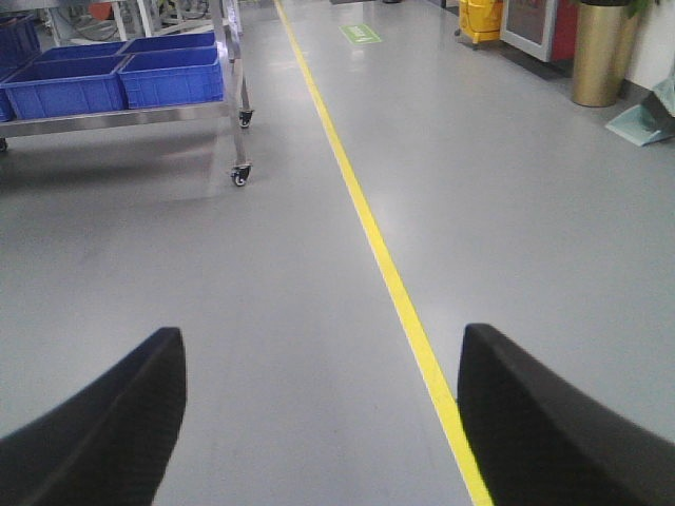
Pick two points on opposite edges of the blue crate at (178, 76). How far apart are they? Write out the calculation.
Real size ≈ 40.9 cm
Edges: (123, 82), (221, 73)
Size in the image = √((221 - 123)² + (82 - 73)²) = 98 px
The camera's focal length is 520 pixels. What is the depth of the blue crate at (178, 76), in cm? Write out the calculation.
Depth = focal length × real size / size in the image = 520 × 40.9 / 98 = 217.0 cm
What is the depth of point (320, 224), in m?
2.079
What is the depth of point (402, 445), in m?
1.227
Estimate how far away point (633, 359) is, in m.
1.402
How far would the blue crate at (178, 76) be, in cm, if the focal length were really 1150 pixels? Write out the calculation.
Depth = focal length × real size / size in the image = 1150 × 40.9 / 98 = 479.9 cm
